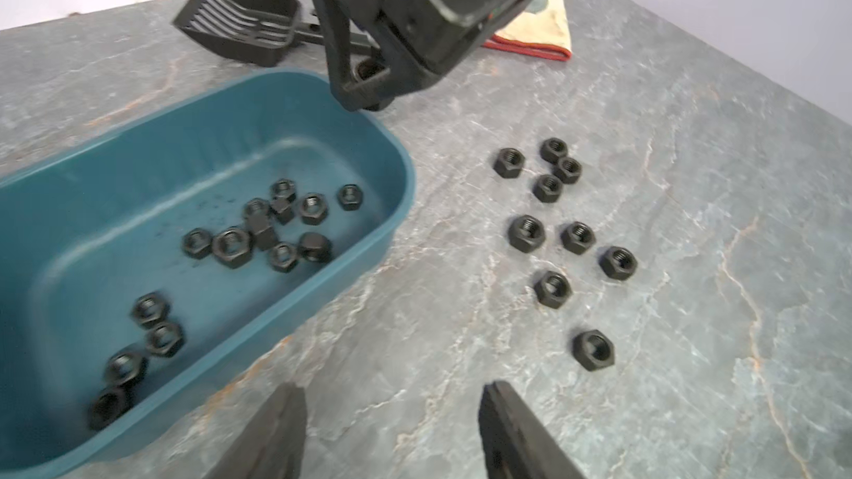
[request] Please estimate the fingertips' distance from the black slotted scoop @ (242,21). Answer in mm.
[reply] 438
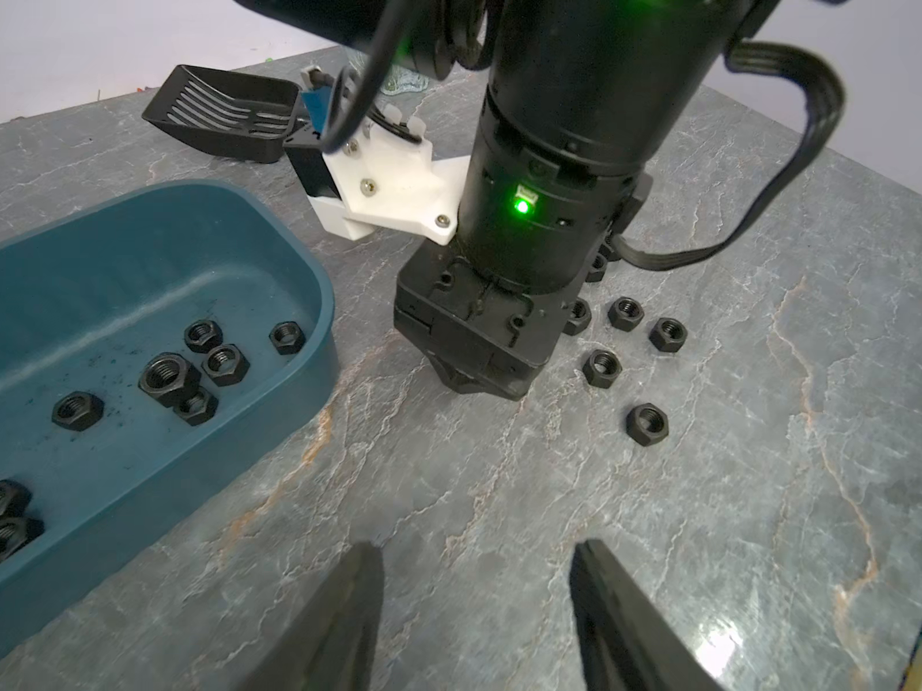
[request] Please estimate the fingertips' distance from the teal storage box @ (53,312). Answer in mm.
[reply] 279
